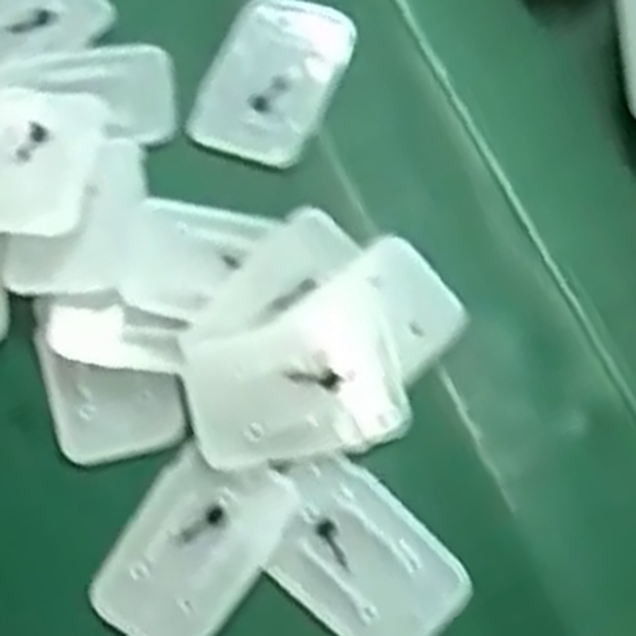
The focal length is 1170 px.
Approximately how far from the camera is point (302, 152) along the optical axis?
43.7 cm

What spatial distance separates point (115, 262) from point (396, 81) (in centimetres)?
12.2

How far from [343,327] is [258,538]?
0.08m

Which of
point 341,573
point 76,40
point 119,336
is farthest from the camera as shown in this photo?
point 76,40

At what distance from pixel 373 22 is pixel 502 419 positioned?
15.7 cm

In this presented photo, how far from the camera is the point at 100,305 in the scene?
40.9 centimetres

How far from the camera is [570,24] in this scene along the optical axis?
1.553 ft

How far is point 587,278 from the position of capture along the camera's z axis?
1.471 ft

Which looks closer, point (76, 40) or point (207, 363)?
point (207, 363)

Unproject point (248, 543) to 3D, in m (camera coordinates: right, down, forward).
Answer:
(-0.022, 0.072, 0.371)

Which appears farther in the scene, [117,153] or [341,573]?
[117,153]

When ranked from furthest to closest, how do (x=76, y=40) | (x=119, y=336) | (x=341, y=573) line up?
(x=76, y=40) → (x=119, y=336) → (x=341, y=573)

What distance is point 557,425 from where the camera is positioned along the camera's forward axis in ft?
1.30

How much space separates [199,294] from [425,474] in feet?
0.32

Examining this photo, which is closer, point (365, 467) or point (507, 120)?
point (365, 467)

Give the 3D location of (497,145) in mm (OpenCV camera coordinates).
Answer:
(72, -69, 490)

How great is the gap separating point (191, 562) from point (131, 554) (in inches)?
0.79

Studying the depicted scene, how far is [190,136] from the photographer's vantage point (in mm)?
442

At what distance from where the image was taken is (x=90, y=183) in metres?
0.42

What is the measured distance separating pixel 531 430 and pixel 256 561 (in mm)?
101

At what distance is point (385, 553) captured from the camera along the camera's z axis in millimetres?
370

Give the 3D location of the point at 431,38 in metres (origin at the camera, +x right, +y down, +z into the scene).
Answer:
(0.047, -0.116, 0.508)

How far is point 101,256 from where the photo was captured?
1.326ft
